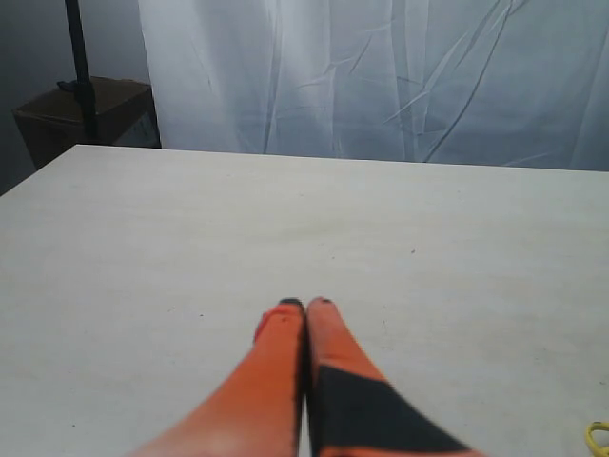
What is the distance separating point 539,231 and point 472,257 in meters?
0.10

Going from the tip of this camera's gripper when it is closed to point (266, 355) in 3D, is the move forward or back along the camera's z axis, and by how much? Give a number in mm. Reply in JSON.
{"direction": "back", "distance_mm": 33}

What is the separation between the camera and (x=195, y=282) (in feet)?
1.43

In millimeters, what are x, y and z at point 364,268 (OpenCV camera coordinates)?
(61, 59, 457)

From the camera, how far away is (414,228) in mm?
519

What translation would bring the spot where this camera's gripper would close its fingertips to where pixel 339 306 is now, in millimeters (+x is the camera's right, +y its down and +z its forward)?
(30, 54, 289)

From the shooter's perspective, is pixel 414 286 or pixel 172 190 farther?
pixel 172 190

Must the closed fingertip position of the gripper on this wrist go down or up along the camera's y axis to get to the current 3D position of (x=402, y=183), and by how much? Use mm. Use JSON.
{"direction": "up", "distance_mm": 64}

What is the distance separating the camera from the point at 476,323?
1.289ft

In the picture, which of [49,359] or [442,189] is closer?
[49,359]

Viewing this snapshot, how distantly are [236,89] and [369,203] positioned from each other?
34.6 cm

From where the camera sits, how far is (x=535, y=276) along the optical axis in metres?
0.45

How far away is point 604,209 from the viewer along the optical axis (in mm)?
559

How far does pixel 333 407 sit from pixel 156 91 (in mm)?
792

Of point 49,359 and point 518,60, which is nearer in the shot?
point 49,359

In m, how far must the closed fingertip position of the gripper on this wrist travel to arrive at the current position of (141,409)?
0.25

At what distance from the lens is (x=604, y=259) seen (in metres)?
0.47

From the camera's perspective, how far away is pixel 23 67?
98.4 cm

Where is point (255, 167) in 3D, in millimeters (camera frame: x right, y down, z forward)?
(-67, -57, 661)

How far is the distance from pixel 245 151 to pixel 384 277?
45.5 cm

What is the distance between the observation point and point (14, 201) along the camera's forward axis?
22.39 inches

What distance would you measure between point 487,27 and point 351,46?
0.690ft

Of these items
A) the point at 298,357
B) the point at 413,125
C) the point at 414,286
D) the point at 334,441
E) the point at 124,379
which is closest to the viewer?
the point at 334,441

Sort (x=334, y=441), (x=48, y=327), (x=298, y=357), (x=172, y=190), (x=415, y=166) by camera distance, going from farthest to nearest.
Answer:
(x=415, y=166)
(x=172, y=190)
(x=48, y=327)
(x=298, y=357)
(x=334, y=441)

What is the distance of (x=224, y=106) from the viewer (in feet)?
2.61

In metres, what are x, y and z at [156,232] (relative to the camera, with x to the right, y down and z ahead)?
(-0.159, 0.028, 0.510)

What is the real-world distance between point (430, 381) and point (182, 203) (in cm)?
35.3
